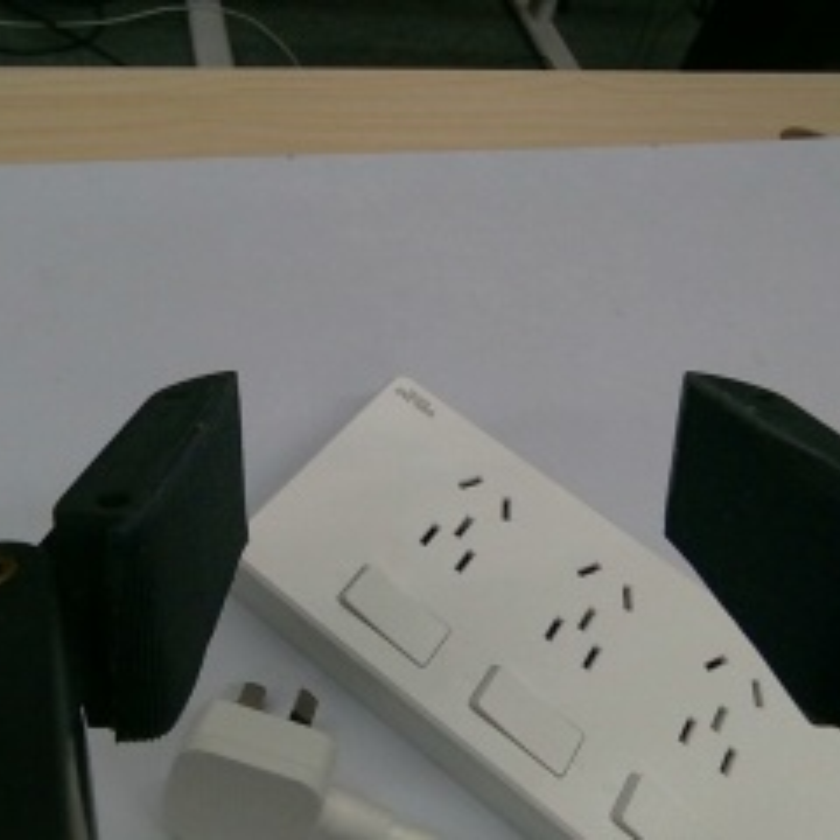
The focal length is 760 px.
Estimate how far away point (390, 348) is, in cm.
29.0
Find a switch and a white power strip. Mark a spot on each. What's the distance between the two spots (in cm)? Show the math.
Switch: at (372, 596), depth ≈ 20.6 cm
White power strip: at (551, 659), depth ≈ 20.8 cm
Offset in the image plane ≈ 5.2 cm
Depth offset = 20.8 − 20.6 = 0.2 cm
Straight-line distance = √(offset in the image plane² + depth offset²) = √(5.2² + 0.2²) = 5.2 cm
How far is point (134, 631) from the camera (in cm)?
7.4
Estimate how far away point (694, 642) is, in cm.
22.0
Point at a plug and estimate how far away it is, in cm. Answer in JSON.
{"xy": [250, 792], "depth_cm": 17.1}
